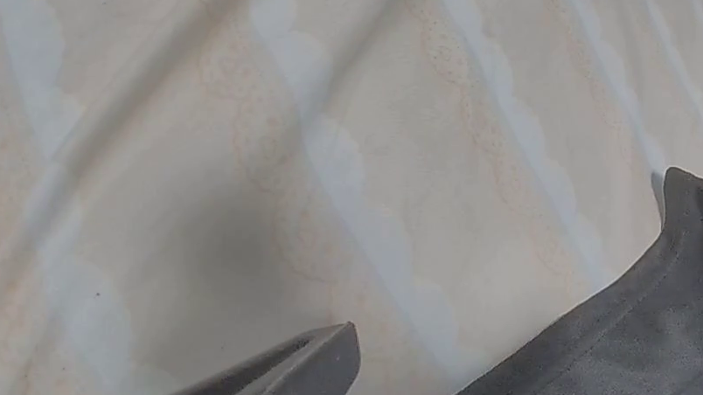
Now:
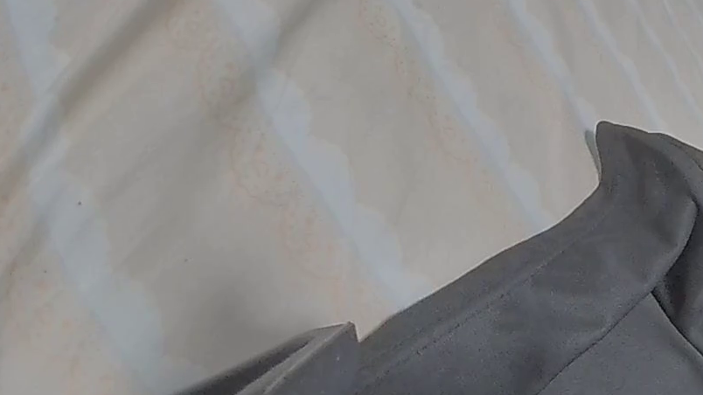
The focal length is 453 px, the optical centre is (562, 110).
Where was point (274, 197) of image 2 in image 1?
[322, 273]
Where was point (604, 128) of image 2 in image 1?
[674, 174]
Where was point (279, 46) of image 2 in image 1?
[330, 89]
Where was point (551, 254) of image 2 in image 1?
[612, 321]
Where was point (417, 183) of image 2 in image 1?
[479, 246]
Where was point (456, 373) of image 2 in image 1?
out of view
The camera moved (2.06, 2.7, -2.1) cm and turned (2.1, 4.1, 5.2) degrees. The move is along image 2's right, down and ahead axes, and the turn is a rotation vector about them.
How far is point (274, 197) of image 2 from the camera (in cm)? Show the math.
In image 1: (322, 273)
Lens distortion: too large to triangulate
Depth ≈ 12.4 cm
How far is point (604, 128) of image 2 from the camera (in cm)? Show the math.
In image 1: (674, 174)
Lens distortion: small
Corrected for the turn = (674, 174) rotated by (-2.1, -4.1, -5.2) degrees = (647, 181)
Parallax in y = 181 - 128 = 53 px
Pixels from centre = 181 - 110 = 71 px
Depth = (focal length * move down - pixels from centre * move ahead) / parallax = (453 * 2.7 - 71 * (-2.1)) / 53 = (1223.1 - (-149.1)) / 53 = 1372.2 / 53 = 25.9 cm
